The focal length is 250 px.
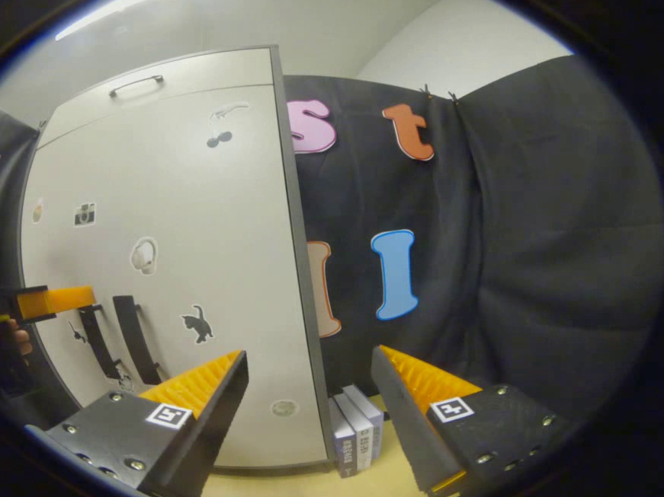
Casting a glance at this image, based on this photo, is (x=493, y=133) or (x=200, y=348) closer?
(x=200, y=348)

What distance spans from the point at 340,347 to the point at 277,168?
1.886 ft

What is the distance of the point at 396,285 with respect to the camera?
67.9cm

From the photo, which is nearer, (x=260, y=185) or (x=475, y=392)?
(x=475, y=392)

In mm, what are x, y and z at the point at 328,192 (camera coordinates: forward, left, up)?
(649, 6, 171)

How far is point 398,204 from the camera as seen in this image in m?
0.690

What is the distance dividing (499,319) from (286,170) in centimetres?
81.0

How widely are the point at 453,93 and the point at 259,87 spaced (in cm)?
107.7

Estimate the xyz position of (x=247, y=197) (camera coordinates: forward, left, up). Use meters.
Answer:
(0.276, 0.101, 0.070)

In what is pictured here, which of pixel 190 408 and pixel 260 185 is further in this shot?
pixel 260 185

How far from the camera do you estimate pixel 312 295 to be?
0.288 m

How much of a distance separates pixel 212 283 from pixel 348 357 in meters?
0.541

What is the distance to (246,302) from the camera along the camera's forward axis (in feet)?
0.881

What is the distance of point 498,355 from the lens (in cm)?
63.0

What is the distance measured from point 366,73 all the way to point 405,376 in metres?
2.329

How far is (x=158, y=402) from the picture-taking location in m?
0.064

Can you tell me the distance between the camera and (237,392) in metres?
0.107

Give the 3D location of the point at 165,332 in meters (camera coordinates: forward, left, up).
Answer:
(0.238, 0.206, -0.122)

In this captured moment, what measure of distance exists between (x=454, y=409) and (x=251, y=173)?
0.313m

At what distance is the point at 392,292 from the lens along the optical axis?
67.8 centimetres

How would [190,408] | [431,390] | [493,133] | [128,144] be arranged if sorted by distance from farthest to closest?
[493,133] > [128,144] > [431,390] > [190,408]

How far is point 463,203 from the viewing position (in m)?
0.716

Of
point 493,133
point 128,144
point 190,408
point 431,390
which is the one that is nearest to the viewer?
point 190,408
